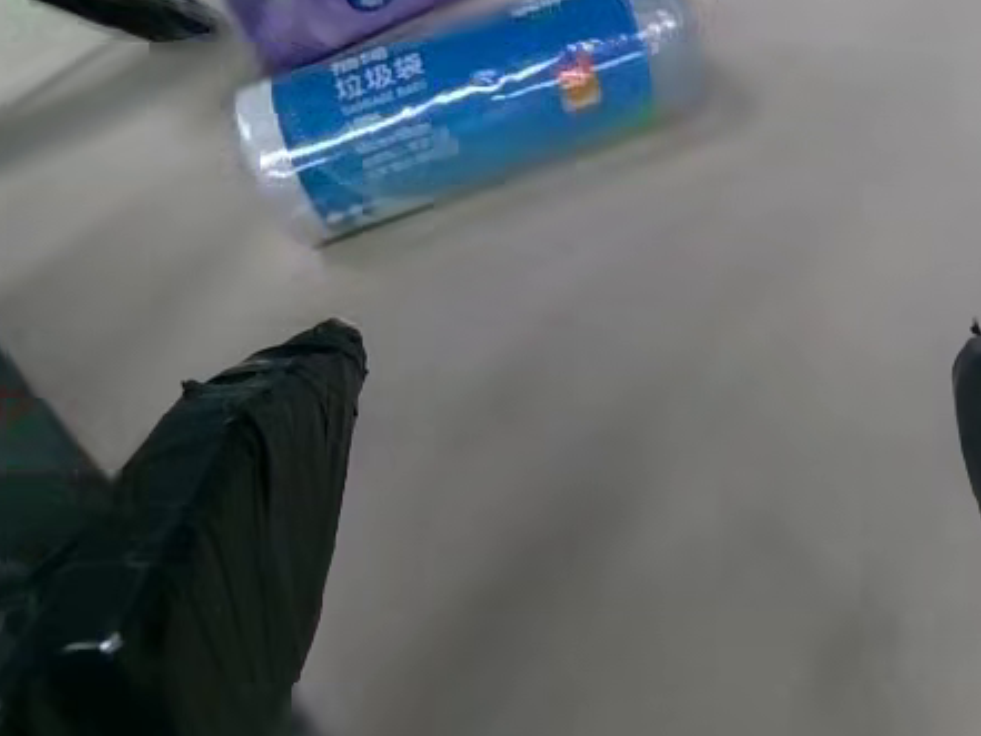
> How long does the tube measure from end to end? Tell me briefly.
It measures roughly 0.15 metres.
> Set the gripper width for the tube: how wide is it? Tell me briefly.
About 0.06 metres across.
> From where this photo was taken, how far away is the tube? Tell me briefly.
About 0.27 metres.
